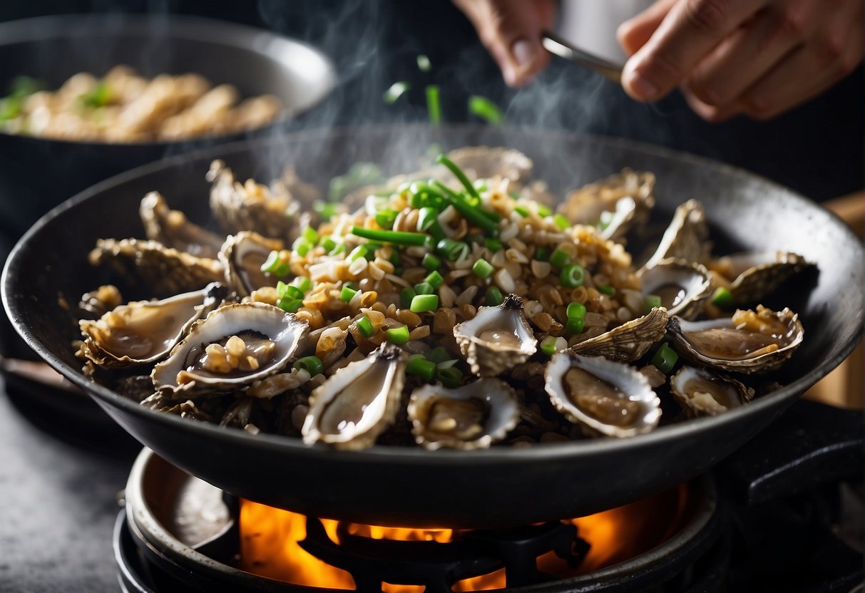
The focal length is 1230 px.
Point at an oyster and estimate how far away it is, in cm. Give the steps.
Location: (230, 351)
Edge pixels: (154, 382), (303, 320)
Size in the image = √((303 − 154)² + (382 − 320)²) = 161 px
Actual size ≈ 7.4 cm
Distance from the camera = focal length × actual size / size in the image = 1230 × 7.4 / 161 = 56.5 cm
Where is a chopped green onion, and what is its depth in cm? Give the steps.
Location: (393, 236)
Edge pixels: (349, 231), (431, 241)
Size in the image = √((431 − 349)² + (241 − 231)²) = 83 px
Actual size ≈ 4.1 cm
Distance from the camera = focal length × actual size / size in the image = 1230 × 4.1 / 83 = 60.8 cm
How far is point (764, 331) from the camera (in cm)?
60.6
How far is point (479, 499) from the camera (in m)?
0.499
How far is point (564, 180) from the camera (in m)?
0.814
